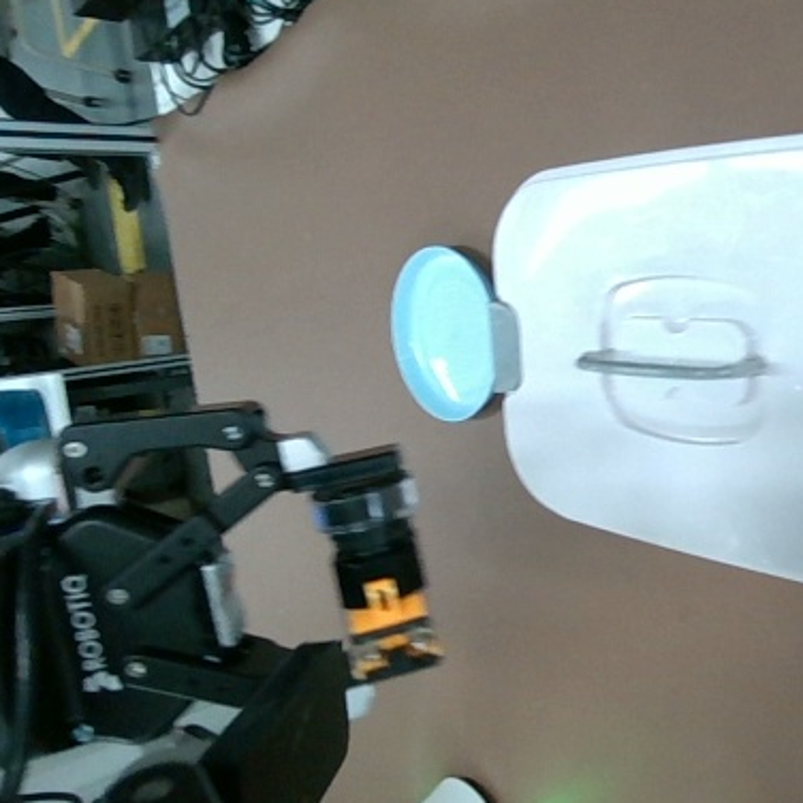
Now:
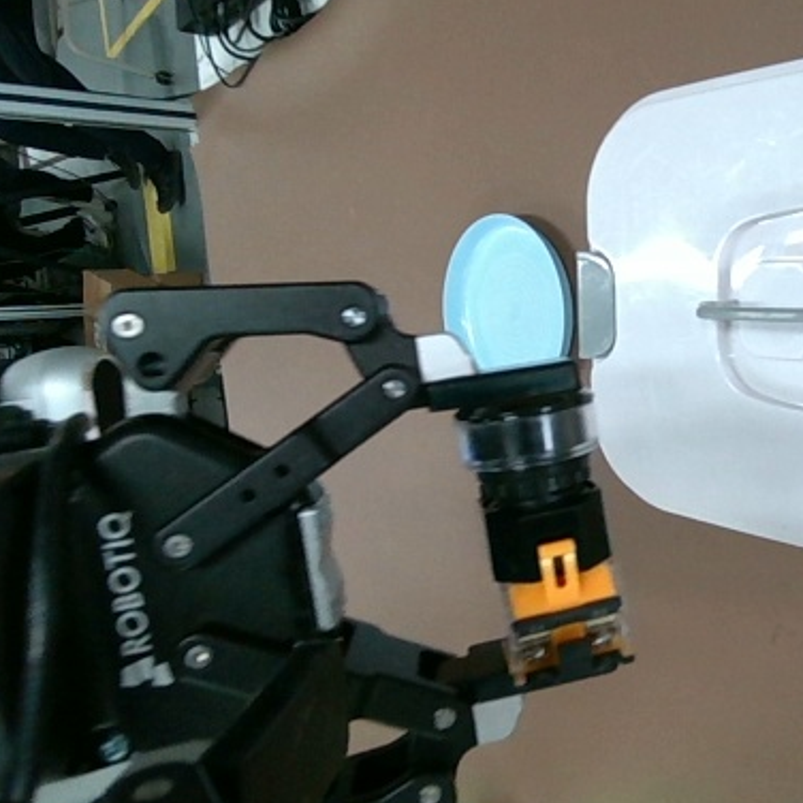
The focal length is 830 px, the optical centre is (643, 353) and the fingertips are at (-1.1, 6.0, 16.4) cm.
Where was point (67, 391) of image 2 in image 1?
[41, 475]
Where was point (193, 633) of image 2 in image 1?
[133, 653]
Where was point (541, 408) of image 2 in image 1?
[371, 487]
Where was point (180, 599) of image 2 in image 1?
[123, 631]
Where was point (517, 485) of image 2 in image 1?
[357, 542]
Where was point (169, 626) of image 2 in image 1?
[117, 650]
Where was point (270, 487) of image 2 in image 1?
[179, 553]
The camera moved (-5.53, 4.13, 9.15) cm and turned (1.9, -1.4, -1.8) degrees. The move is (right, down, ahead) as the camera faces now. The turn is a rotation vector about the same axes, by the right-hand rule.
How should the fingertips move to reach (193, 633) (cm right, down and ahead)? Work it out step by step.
Match in image 1: (133, 653)
Lens distortion: too large to triangulate
Estimated depth ~ 18.1 cm
Right of the camera = (x - centre x) * depth / focal length = (193 - 643) * 18.1 / 830 = -9.8 cm
Down from the camera = (y - centre y) * depth / focal length = (633 - 353) * 18.1 / 830 = 6.1 cm
From the fingertips = (right, down, depth) - fingertips = (-9.8, 6.1, 18.1) - (-1.1, 6.0, 16.4) = (-8.7, 0.1, 1.7) cm
Is that point where the fingertips would close? no
